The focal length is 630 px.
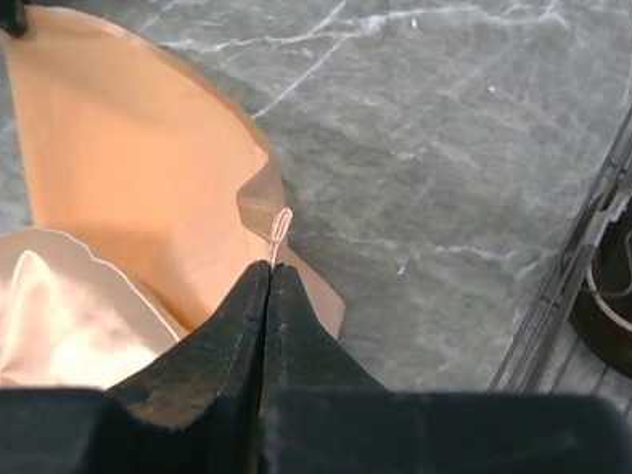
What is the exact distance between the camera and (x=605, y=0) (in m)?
0.484

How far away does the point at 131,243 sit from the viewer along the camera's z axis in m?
0.448

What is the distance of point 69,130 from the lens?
45.0 cm

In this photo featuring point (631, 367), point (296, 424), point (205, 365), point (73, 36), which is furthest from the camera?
point (73, 36)

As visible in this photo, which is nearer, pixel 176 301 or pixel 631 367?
pixel 631 367

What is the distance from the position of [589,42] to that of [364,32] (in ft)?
0.569

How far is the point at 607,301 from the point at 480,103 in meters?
0.167

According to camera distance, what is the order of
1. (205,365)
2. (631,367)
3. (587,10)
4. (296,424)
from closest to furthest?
(296,424) < (205,365) < (631,367) < (587,10)

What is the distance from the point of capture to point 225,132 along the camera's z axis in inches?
17.43

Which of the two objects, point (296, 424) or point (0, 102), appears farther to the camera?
point (0, 102)

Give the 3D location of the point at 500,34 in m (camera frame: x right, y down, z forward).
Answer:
(0.140, -0.154, 0.477)

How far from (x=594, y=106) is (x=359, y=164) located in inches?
7.28

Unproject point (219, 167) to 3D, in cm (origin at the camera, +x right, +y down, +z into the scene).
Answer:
(-6.8, -4.9, 44.4)

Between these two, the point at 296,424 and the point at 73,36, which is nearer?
the point at 296,424

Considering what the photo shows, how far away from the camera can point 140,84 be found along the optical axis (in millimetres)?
446

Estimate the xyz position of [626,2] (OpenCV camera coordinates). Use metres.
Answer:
(0.240, -0.182, 0.485)

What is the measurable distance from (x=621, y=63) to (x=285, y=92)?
25.8 centimetres

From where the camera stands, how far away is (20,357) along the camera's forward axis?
1.452 ft

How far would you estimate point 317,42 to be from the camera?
0.468 meters

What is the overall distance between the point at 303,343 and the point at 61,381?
0.387 m

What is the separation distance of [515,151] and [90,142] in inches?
12.33

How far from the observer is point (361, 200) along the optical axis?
0.466 metres

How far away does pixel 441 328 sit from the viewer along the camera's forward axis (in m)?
0.467
